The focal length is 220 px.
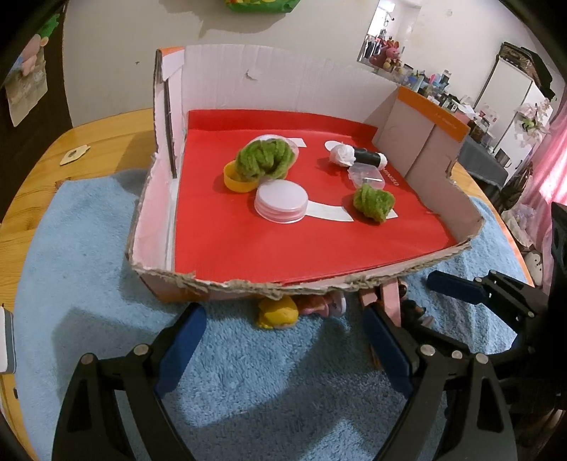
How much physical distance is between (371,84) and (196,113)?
21.8cm

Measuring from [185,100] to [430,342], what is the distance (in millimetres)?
292

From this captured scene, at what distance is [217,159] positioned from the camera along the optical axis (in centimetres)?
18.6

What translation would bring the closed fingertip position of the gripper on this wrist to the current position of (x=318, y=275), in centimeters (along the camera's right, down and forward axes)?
(2.2, -1.6, 0.1)

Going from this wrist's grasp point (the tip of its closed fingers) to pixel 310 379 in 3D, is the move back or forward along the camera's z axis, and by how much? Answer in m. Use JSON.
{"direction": "back", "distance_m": 0.028}

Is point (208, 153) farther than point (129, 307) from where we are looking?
Yes

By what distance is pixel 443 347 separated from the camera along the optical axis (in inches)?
3.40

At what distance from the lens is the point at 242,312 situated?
11.8cm

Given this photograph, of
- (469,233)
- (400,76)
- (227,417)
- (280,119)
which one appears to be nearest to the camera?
(227,417)

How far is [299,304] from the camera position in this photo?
0.375 ft

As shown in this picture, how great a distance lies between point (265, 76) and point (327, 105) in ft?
0.29

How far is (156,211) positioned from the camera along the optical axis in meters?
0.11

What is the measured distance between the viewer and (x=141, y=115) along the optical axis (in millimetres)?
247

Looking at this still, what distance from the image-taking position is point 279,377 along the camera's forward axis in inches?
3.97

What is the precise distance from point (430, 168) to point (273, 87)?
0.20 meters

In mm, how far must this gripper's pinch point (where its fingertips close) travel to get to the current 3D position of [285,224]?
54

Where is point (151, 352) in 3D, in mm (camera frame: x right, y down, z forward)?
(-51, 41, 65)

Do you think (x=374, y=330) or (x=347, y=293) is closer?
(x=374, y=330)

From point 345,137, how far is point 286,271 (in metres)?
0.23

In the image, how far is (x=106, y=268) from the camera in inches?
4.34

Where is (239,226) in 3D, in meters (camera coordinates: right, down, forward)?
(-0.030, -0.013, 0.144)

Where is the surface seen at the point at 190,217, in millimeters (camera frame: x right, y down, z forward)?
(-65, -20, 141)

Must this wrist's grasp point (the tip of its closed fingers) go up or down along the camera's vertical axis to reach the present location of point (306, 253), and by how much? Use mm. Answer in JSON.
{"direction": "up", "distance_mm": 29}

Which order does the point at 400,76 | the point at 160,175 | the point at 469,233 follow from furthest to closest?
the point at 400,76
the point at 469,233
the point at 160,175

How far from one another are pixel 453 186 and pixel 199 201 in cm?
25.1

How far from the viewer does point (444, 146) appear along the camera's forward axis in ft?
0.58

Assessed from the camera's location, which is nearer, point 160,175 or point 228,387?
point 228,387
